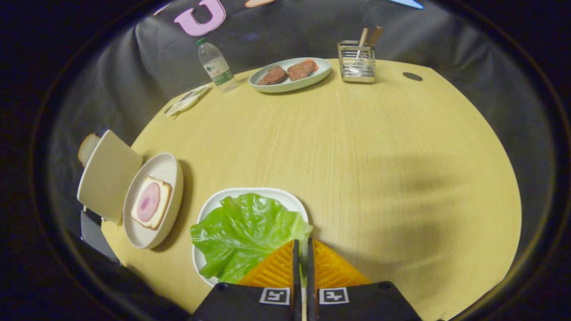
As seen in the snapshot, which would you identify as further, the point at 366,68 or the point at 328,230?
the point at 366,68

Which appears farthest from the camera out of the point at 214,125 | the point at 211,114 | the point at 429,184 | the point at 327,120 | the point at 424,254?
the point at 211,114

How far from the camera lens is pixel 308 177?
8.12 inches

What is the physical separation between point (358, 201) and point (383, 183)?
0.041m

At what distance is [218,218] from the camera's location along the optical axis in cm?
17.0

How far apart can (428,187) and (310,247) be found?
16.5cm

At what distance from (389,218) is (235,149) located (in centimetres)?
25.3

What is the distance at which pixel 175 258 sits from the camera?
0.176 metres

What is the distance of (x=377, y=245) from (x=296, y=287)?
0.348ft

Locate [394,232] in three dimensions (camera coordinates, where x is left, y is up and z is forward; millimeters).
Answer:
(-110, -83, 133)

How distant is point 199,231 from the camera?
0.160m

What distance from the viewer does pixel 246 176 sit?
23.4 centimetres

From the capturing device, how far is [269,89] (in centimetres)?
35.9

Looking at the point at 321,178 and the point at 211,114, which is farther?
the point at 211,114

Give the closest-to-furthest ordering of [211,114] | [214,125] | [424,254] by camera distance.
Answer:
[424,254] → [214,125] → [211,114]

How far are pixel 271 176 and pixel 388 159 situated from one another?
0.514ft

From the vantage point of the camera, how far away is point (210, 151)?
29.7cm

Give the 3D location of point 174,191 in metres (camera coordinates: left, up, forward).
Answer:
(0.173, -0.049, 0.220)

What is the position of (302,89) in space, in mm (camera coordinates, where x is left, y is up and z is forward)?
(-34, 192, 366)

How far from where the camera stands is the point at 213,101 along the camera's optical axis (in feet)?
1.542

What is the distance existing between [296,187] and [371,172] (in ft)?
0.307

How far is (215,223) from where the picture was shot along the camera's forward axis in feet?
0.542

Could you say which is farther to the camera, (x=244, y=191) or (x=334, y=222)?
(x=244, y=191)
